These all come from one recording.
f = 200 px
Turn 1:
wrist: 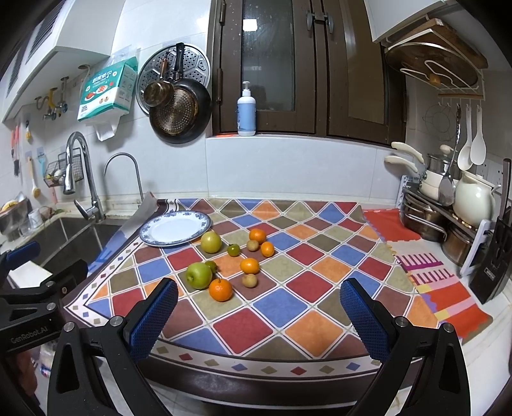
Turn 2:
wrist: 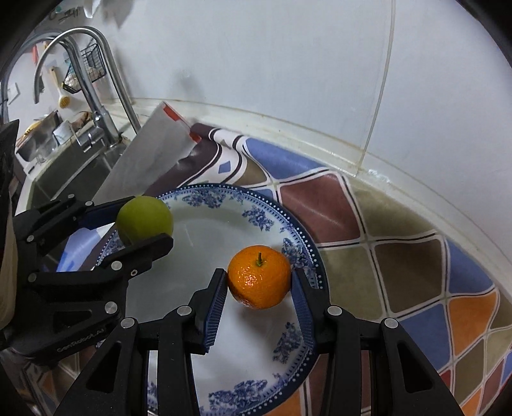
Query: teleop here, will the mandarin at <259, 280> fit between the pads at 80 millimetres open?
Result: yes
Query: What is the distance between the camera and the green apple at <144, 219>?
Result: 128 millimetres
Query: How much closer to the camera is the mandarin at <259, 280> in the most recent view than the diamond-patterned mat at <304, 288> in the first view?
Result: 245 millimetres
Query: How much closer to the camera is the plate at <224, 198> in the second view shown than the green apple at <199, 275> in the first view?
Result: 137 millimetres
